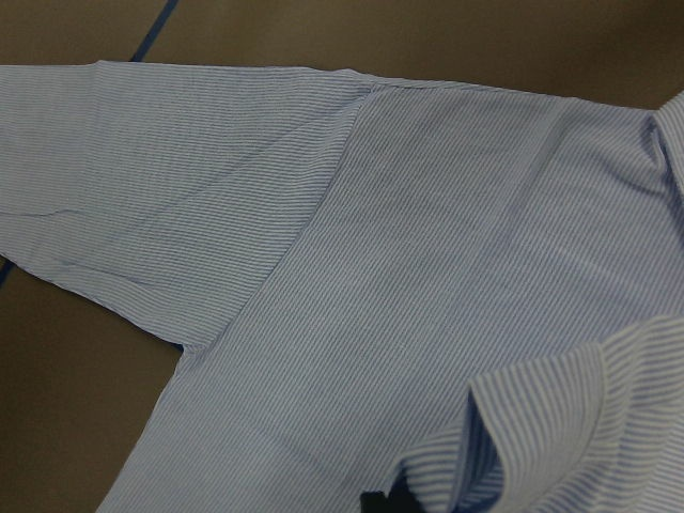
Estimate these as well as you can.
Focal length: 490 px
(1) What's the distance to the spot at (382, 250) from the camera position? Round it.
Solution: 32 centimetres
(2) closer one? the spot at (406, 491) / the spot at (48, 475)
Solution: the spot at (406, 491)
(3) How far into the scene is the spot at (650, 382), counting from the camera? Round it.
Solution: 24 centimetres
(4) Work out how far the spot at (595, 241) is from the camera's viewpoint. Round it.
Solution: 29 centimetres
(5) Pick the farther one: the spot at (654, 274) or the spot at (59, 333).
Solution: the spot at (59, 333)
